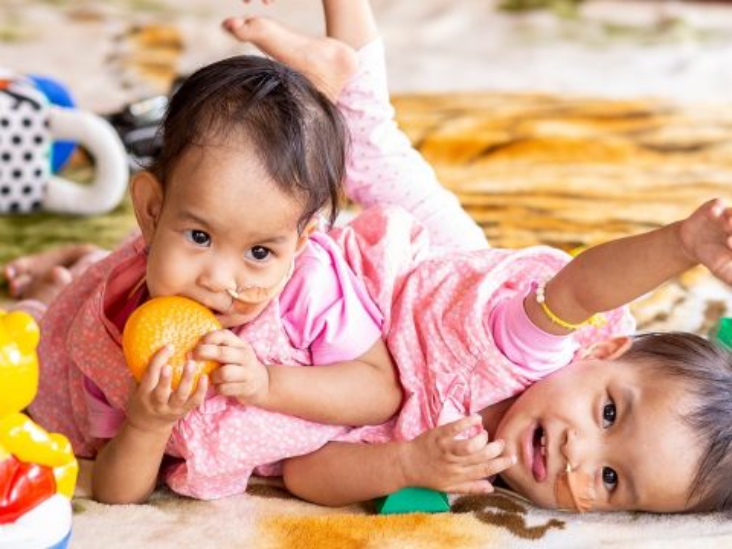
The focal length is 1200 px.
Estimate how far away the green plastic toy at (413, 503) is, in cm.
118.8
